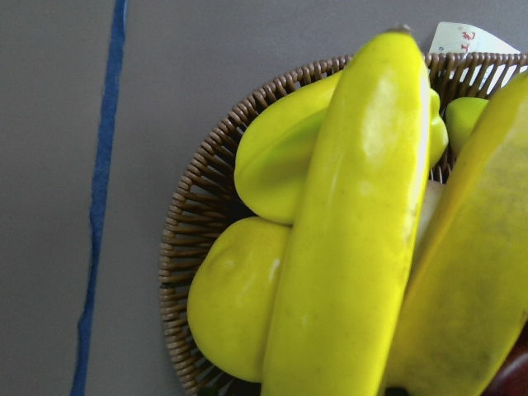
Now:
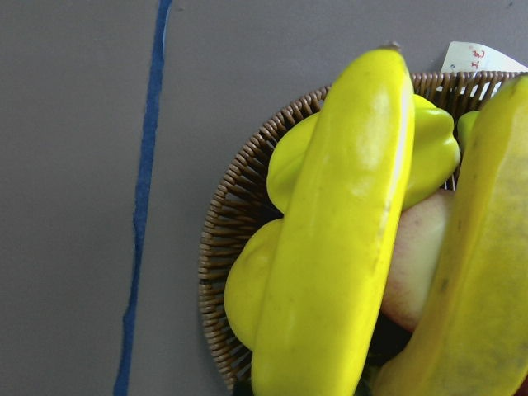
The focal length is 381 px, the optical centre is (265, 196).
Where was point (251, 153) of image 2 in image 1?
[218, 140]
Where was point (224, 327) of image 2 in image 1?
[188, 337]
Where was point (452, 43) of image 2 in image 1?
[441, 23]
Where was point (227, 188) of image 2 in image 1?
[191, 180]
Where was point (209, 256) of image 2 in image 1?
[170, 257]
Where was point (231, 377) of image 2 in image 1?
[196, 392]
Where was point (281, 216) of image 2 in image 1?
[254, 211]
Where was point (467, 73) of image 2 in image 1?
[457, 55]
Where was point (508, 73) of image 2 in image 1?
[501, 55]
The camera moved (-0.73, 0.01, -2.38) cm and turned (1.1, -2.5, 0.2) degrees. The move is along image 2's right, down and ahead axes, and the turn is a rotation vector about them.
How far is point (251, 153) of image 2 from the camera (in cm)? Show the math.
Same point in image 1: (218, 140)
Lens distortion: small
With the camera's turn undone = (218, 140) rotated by (-1.1, 2.5, -0.2) degrees = (235, 148)
Shift in x = 235 - 251 = -16 px
Pixels from centre = 235 - 265 = -30 px
Depth = (focal length * move right - pixels from centre * move ahead) / shift = (381 * (-0.73) - (-30) * (-2.38)) / (-16) = (-278.13 - 71.4) / (-16) = -349.53 / (-16) = 21.8 cm
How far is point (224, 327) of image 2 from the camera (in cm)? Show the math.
Same point in image 1: (188, 337)
Lens distortion: small
With the camera's turn undone = (188, 337) rotated by (-1.1, 2.5, -0.2) degrees = (205, 344)
Shift in x = 205 - 224 = -19 px
Pixels from centre = 205 - 265 = -60 px
Depth = (focal length * move right - pixels from centre * move ahead) / shift = (381 * (-0.73) - (-60) * (-2.38)) / (-19) = (-278.13 - 142.8) / (-19) = -420.93 / (-19) = 22.2 cm
